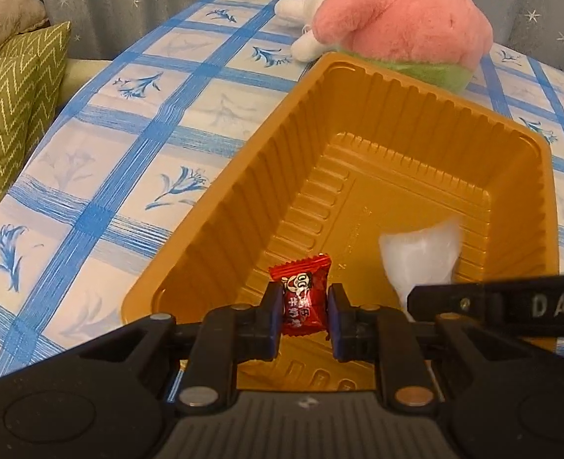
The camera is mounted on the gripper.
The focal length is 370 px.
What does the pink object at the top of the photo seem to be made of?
Soft, fuzzy plush fabric

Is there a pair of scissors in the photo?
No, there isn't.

Camera distance of the point at 270,254 (cm)? Number only.
25.4

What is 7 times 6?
42

Find the distance between the red candy at 300,295 and the camera. Use cm. Number only.
15.0

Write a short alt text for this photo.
A black robot gripper is positioned around a small wrapped item above a plastic bin on a patterned cloth.

